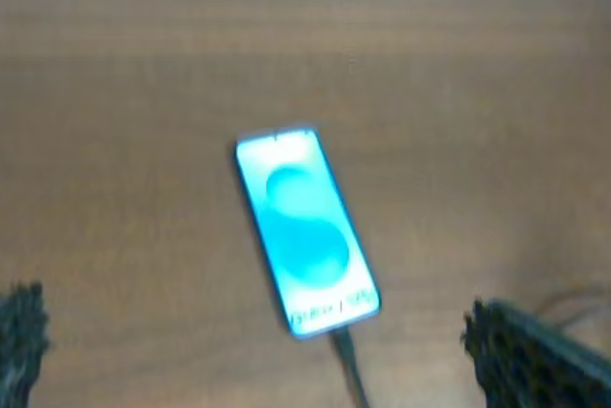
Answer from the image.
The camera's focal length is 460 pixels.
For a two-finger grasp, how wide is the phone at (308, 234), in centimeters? 7.3 cm.
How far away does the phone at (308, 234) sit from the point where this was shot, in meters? 0.361 m.
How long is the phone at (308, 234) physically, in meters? 0.161 m.
